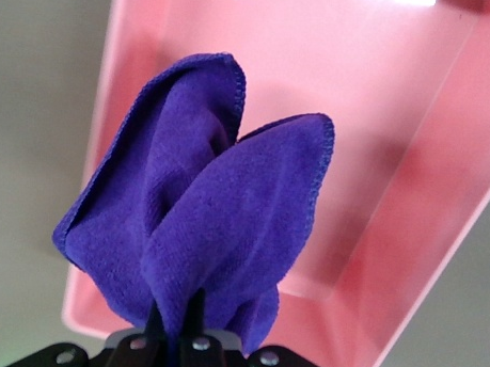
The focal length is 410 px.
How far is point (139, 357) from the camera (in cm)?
11.1
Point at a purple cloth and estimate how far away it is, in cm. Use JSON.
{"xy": [187, 209], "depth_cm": 17.0}
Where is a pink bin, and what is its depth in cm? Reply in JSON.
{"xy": [397, 25], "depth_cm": 30.0}
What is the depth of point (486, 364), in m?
0.430
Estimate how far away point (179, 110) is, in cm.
20.4
